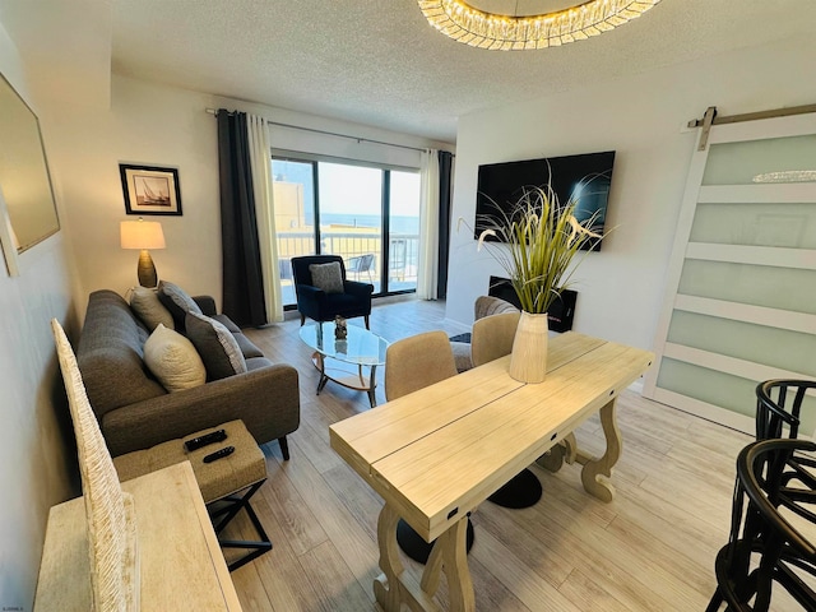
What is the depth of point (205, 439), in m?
1.52
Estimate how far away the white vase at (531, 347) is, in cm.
142.7
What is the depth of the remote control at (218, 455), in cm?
144.3
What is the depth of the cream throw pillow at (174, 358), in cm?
163.5
